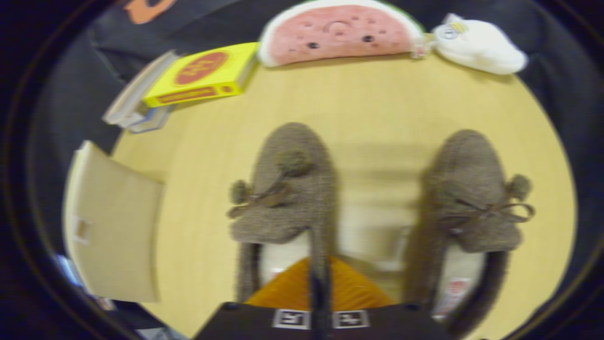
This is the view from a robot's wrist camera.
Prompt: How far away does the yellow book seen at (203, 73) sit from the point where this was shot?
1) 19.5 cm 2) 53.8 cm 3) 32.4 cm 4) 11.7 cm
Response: 3

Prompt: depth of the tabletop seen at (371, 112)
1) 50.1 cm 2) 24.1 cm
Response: 2

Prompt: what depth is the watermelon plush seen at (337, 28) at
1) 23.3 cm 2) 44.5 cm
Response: 1

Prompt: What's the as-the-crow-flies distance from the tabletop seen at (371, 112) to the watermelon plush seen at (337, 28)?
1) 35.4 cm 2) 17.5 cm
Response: 2

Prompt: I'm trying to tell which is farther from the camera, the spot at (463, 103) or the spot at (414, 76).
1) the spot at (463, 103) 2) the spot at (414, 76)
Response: 2

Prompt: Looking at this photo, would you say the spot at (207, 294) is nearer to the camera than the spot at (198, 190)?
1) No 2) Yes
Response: 2

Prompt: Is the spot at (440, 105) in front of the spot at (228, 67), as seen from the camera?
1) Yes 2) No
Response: 1

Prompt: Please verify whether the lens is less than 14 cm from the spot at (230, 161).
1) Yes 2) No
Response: 2

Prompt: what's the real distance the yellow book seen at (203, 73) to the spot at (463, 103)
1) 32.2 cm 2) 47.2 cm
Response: 2

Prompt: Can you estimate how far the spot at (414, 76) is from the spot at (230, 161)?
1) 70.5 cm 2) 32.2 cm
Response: 2

